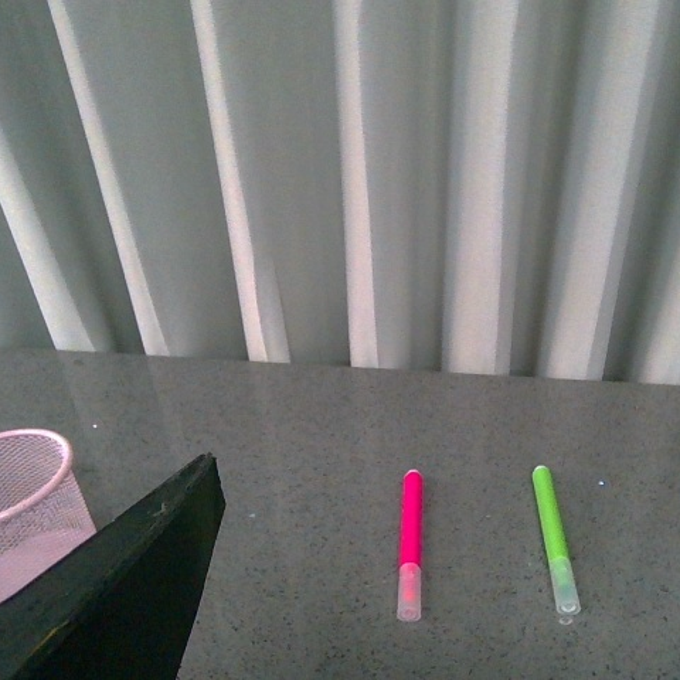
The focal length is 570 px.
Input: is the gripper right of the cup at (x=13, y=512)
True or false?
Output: True
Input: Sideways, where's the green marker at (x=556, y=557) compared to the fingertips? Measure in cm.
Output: Right 10.6 cm
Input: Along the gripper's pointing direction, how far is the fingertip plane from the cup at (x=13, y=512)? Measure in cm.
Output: 15.0 cm
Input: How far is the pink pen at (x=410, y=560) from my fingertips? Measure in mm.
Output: 329 mm
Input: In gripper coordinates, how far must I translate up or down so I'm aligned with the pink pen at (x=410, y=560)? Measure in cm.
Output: Down 26.4 cm
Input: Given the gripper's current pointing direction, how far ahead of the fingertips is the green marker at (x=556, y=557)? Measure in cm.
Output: 20.0 cm
